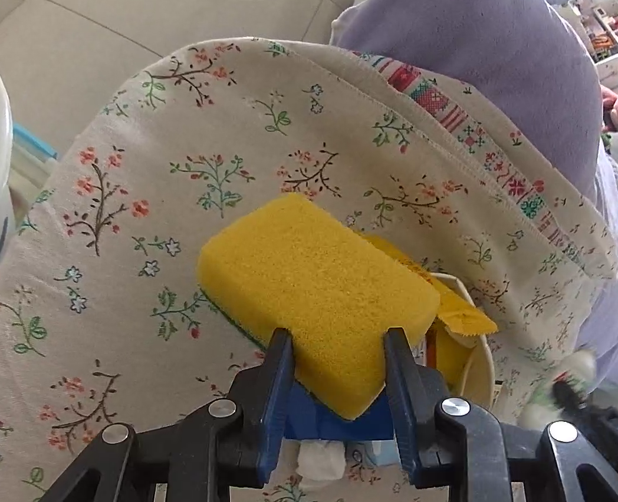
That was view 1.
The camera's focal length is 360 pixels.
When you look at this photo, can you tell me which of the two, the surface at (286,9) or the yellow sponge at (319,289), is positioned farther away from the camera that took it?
surface at (286,9)
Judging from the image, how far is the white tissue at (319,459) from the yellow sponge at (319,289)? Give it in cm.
14.0
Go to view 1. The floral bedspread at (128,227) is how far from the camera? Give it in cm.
18.4
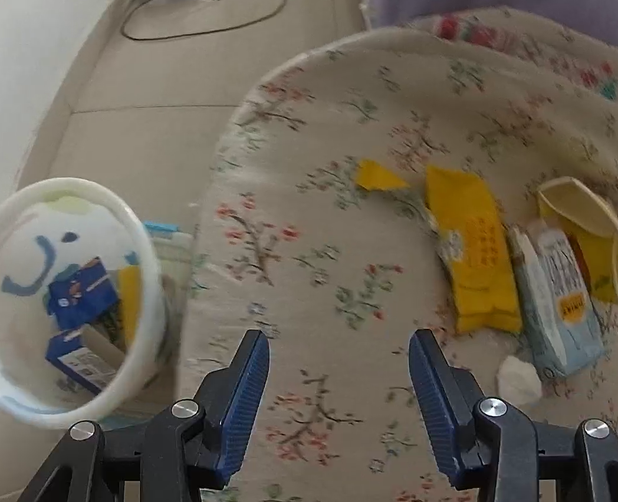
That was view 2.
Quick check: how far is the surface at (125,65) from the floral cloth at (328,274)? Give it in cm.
76.2
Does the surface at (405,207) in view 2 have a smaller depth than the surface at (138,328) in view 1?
No
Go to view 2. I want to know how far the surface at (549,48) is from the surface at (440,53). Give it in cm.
9.0
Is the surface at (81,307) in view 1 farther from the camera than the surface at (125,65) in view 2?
No
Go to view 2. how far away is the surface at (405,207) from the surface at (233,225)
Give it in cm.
12.2
